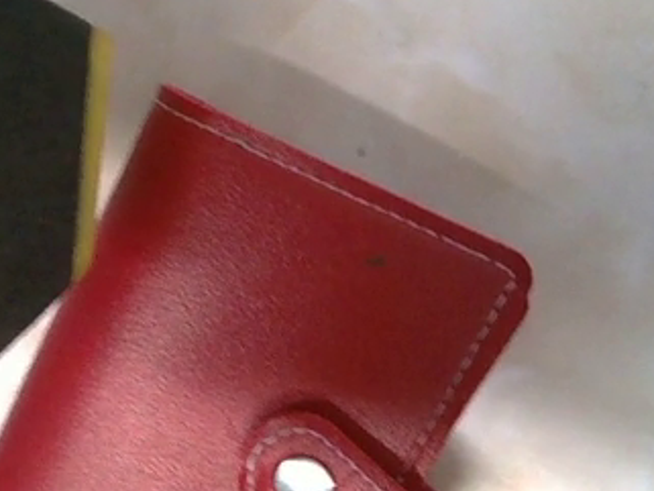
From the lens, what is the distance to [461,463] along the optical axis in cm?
15.2

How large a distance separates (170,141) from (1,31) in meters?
0.063

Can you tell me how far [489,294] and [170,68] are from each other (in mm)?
73

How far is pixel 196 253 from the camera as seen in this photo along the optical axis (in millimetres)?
142

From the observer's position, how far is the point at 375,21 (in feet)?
0.486

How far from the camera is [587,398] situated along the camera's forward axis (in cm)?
14.8

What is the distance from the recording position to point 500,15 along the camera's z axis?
0.476 ft

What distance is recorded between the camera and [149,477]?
145 mm

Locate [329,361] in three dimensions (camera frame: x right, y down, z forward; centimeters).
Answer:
(0.0, 2.0, 14.1)

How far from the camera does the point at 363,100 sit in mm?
149

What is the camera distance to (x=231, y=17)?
0.151 meters

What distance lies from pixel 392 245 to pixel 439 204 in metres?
0.015

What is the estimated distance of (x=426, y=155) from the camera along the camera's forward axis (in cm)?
14.9

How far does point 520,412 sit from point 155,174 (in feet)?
0.259

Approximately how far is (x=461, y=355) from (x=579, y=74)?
0.052 m

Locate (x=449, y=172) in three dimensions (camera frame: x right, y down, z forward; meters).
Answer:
(0.021, -0.013, 0.148)

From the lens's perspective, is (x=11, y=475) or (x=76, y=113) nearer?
(x=76, y=113)

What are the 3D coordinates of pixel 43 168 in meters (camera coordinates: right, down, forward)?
(-0.034, -0.009, 0.094)

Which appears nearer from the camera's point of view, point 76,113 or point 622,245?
point 76,113

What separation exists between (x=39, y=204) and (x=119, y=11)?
0.072m
